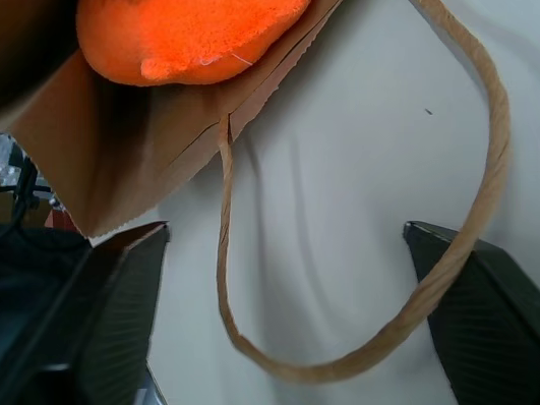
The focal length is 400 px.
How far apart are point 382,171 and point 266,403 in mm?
80

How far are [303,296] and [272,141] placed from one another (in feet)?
0.20

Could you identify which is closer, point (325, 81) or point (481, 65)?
point (481, 65)

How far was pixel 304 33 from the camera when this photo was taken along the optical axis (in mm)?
126

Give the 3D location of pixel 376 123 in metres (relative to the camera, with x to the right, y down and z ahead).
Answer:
(0.031, -0.023, 0.118)

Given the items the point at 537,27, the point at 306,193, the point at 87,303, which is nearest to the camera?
the point at 87,303

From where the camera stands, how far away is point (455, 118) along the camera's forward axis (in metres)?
0.10

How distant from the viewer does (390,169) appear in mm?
112

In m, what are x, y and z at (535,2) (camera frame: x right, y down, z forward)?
(0.061, -0.046, 0.091)

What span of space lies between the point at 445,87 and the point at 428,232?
1.69 inches

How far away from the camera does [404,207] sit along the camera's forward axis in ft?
0.35

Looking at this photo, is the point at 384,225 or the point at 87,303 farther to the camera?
the point at 384,225

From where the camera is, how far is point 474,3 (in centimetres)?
10.0

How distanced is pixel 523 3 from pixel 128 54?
0.11 metres

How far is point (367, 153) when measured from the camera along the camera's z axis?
0.390ft

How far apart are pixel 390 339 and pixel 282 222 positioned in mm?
68

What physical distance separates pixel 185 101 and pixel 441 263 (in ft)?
0.38

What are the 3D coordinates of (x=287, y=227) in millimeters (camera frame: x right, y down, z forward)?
(6, 8, 140)

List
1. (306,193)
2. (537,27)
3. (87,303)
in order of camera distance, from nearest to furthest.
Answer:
(87,303)
(537,27)
(306,193)

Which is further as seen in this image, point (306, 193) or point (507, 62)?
point (306, 193)

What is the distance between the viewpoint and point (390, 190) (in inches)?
4.36

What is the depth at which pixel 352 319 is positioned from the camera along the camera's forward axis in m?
0.11

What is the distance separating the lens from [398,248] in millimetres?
106
